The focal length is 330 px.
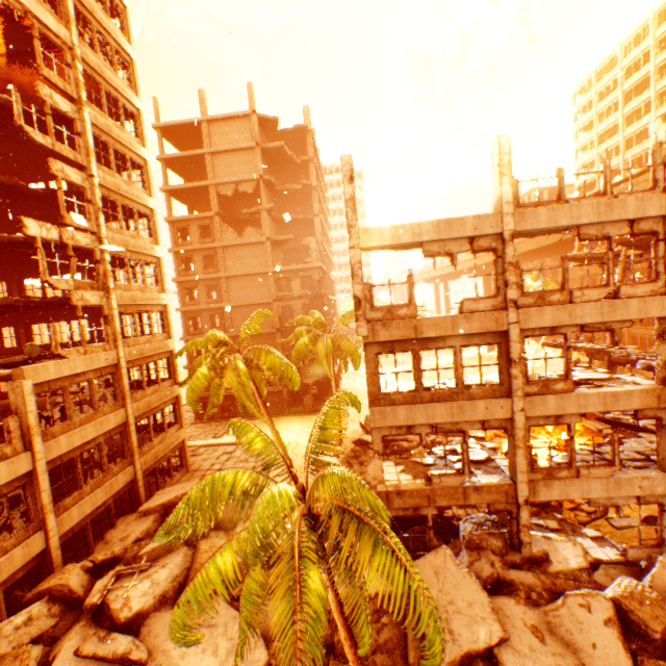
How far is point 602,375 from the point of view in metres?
13.2

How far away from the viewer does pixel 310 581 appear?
547 centimetres

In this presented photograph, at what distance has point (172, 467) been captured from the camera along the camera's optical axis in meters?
20.8

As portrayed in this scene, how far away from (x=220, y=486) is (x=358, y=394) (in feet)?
117

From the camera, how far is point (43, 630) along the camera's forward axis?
402 inches

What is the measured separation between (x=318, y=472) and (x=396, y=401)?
18.4ft

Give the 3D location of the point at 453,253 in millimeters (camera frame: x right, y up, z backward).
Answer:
(4015, 2660, -11125)

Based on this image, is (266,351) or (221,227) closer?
(266,351)

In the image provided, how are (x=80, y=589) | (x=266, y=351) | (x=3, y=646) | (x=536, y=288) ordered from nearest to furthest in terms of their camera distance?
(x=3, y=646) → (x=80, y=589) → (x=266, y=351) → (x=536, y=288)

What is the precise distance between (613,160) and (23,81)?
6551 centimetres

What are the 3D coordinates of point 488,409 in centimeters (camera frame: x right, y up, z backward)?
(532, -261, -1138)

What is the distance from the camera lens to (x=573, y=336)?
80.4ft

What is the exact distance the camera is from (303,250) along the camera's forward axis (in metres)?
41.2

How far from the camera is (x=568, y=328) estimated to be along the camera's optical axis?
1108cm

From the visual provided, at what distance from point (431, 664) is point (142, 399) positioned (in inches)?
708

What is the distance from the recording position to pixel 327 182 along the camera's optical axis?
74000 millimetres

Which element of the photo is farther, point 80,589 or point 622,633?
point 80,589

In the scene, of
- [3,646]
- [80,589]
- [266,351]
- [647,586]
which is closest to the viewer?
[3,646]

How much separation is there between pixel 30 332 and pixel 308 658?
27.1 metres

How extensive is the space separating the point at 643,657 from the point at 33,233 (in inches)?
941

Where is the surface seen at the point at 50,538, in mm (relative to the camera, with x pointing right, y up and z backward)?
(-10519, -7652, -12398)

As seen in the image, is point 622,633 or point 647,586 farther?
point 647,586

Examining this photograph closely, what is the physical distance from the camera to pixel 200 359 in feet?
70.0
